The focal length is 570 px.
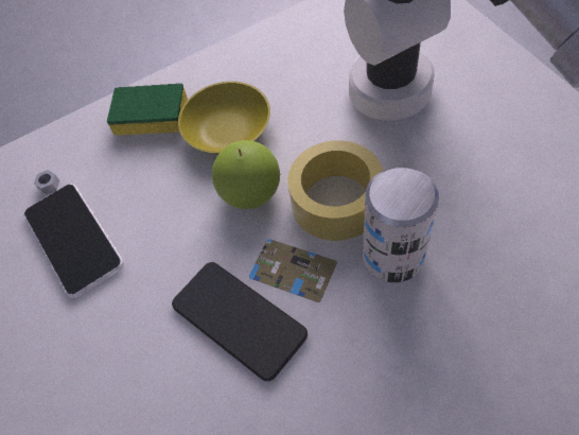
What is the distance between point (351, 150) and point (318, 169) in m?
0.047

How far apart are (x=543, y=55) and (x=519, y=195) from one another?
1294mm

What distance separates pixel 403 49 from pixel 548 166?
21.5 cm

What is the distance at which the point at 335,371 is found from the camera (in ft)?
1.853

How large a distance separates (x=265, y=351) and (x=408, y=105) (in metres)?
0.348

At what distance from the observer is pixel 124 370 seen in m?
0.585

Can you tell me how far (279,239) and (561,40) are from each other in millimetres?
345

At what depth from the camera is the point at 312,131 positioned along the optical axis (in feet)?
2.415

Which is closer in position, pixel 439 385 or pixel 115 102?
pixel 439 385

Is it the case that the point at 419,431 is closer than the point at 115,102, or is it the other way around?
the point at 419,431

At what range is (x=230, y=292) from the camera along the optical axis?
2.015ft

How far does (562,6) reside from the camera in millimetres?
409

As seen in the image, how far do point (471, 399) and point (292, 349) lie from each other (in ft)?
0.583

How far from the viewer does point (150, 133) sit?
0.758 m

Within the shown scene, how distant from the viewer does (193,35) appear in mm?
1973

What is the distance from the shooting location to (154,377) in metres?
0.578

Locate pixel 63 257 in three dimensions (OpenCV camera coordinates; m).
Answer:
(-0.268, 0.047, 0.659)

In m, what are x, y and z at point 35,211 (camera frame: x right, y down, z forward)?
(-0.318, -0.008, 0.699)

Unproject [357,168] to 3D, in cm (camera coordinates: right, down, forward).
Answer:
(7.8, -5.6, 66.4)

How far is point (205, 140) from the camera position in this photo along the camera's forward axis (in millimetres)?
739
